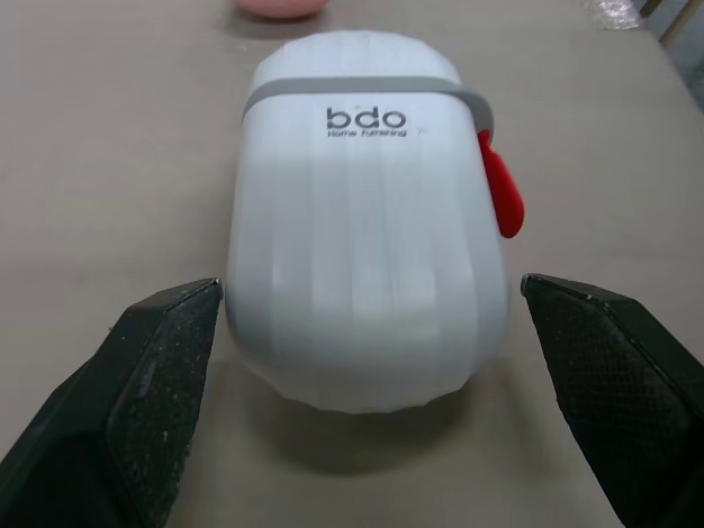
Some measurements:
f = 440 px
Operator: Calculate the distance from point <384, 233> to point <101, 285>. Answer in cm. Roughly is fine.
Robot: 8 centimeters
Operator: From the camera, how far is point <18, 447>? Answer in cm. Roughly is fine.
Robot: 5 centimeters
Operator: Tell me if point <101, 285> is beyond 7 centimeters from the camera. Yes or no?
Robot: Yes
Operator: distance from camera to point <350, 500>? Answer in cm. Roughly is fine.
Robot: 9 centimeters
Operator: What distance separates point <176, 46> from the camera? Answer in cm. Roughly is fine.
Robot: 19 centimeters
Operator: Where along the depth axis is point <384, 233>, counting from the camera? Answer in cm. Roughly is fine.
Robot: 9 centimeters
